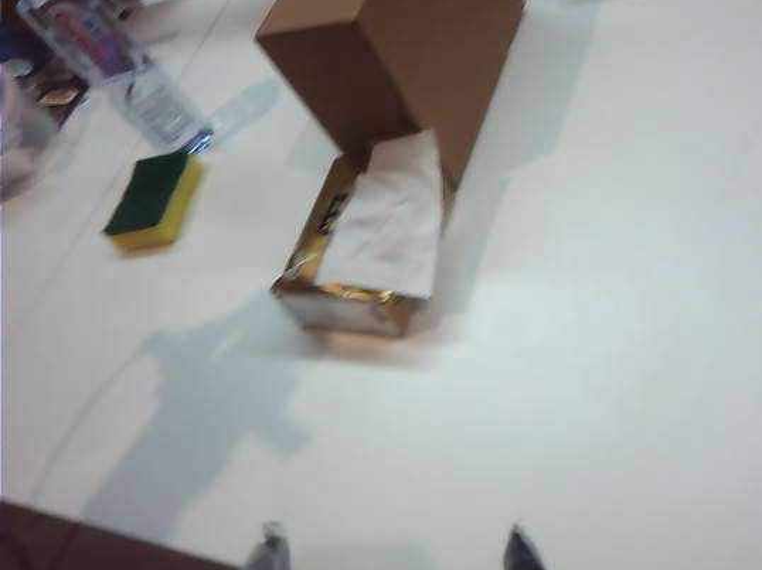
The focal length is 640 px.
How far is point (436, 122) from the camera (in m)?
0.51
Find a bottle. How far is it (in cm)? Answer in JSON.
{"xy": [61, 6], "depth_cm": 57.6}
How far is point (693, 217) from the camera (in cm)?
45.8
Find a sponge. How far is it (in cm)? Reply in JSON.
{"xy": [146, 219], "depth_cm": 64.9}
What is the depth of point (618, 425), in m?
0.40
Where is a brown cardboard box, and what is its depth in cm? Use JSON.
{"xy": [391, 41], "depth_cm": 45.3}
